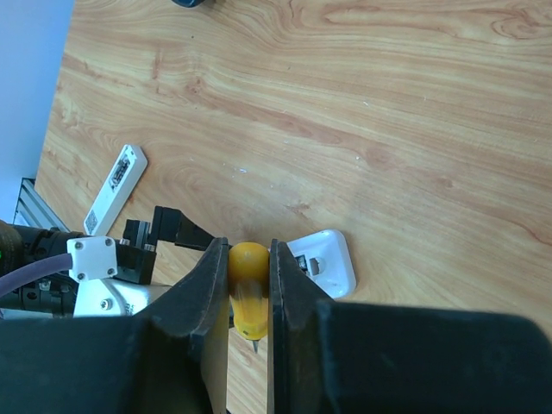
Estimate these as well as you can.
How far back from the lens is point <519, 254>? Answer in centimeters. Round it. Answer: 22
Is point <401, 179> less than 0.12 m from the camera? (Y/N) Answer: N
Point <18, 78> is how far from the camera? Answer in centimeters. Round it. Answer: 64
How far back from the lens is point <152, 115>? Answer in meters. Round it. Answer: 0.45
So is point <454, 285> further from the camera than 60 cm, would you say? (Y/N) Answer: N
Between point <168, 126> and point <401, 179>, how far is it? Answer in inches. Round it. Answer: 11
